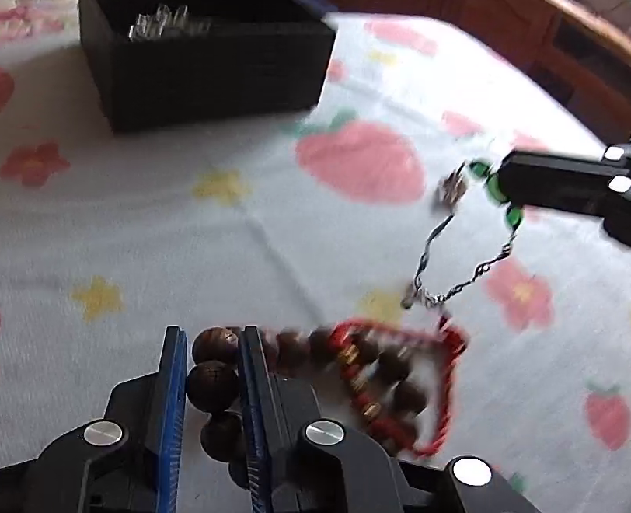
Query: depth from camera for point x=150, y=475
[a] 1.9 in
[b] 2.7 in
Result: b
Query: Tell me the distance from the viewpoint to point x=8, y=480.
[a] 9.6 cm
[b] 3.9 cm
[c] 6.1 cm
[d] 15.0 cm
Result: c
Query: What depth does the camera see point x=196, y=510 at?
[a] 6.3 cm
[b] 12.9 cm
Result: b
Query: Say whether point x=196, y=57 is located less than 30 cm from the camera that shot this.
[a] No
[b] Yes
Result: b
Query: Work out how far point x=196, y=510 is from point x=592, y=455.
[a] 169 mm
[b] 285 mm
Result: a
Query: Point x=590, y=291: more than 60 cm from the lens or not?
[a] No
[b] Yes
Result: a
